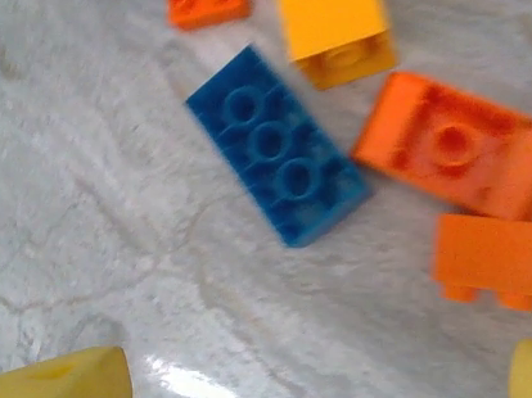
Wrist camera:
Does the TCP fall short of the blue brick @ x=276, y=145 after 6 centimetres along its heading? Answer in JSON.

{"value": true}

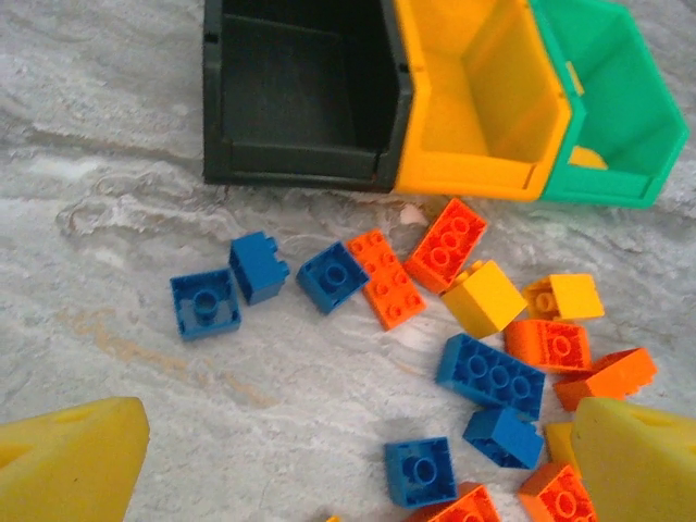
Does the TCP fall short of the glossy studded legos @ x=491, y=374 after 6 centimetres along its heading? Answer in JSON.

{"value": true}

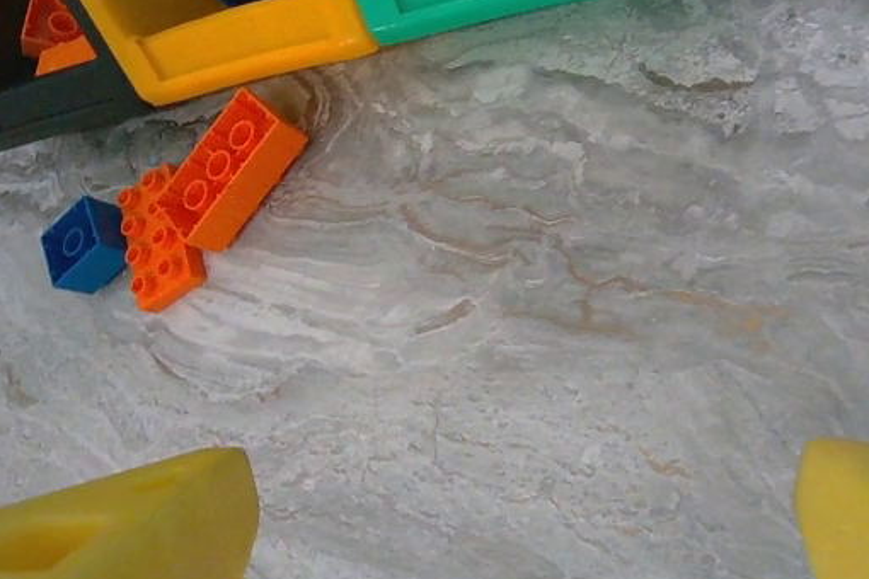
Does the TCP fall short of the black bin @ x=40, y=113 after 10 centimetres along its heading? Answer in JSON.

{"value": true}

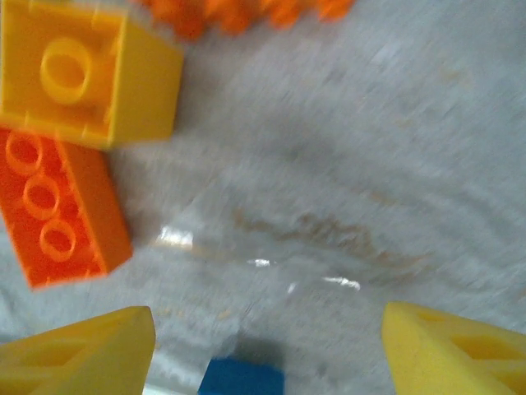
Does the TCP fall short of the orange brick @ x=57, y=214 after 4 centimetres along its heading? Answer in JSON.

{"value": false}

